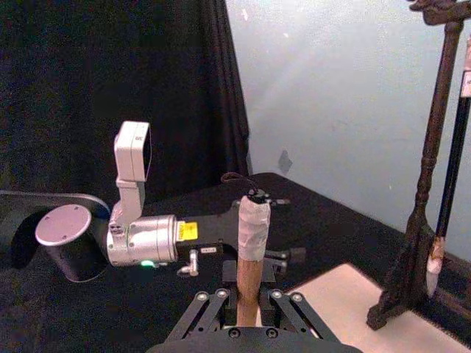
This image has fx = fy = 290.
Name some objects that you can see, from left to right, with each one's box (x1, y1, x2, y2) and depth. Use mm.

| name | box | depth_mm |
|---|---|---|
| black curtain | [0, 0, 248, 205] | 735 |
| dark wooden stand | [367, 0, 471, 329] | 338 |
| black stick | [436, 38, 471, 238] | 238 |

